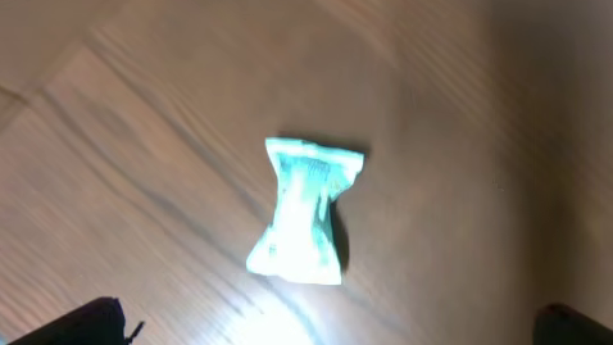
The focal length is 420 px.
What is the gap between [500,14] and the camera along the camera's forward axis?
383 mm

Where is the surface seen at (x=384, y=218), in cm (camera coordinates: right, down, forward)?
(7.1, 4.2, 37.7)

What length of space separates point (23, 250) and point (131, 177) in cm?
12.8

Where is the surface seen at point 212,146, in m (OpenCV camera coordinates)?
(-0.089, -0.024, 0.402)

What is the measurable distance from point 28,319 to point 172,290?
145 mm

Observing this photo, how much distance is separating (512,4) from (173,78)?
1.088ft

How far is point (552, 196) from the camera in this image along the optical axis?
36.3 cm

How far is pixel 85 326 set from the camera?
8.3 centimetres

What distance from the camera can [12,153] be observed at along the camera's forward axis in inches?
16.75

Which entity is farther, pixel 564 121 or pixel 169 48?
pixel 169 48

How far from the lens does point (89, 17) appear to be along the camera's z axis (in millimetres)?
428

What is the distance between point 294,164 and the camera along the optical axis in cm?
35.0

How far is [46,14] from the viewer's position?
43.0 centimetres

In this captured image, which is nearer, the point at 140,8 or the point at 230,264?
the point at 230,264

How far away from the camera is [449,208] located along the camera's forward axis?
1.220 feet

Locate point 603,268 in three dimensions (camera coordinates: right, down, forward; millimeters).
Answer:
(264, 86, 352)

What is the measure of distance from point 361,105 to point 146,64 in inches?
8.40

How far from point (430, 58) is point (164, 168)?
0.894ft

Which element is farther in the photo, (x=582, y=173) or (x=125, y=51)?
(x=125, y=51)

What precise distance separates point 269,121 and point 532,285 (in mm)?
282

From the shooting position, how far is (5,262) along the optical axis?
1.367 ft
